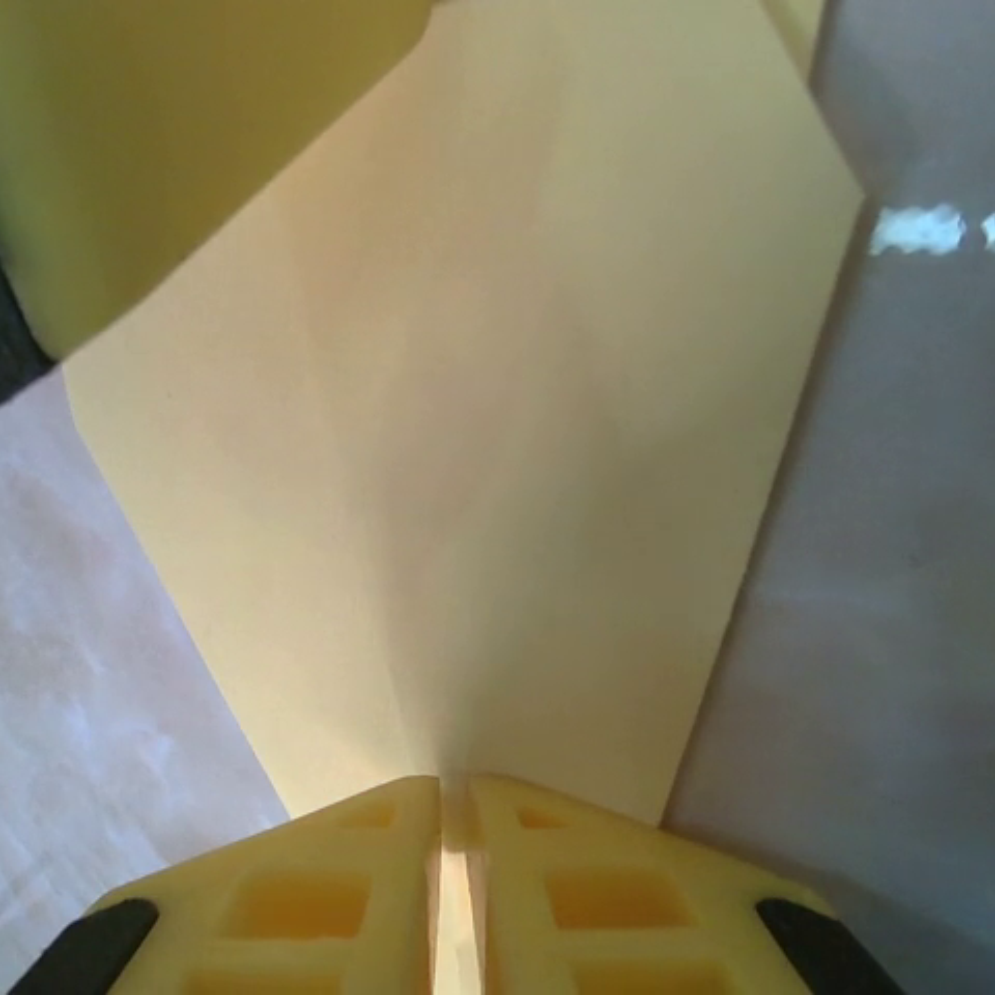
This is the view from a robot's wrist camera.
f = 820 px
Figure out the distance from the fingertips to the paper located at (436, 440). 4.4 centimetres
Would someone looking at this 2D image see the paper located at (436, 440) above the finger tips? yes
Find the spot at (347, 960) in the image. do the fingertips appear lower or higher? higher
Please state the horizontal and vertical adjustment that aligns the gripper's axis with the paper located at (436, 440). left by 0.3 centimetres / up by 4.4 centimetres
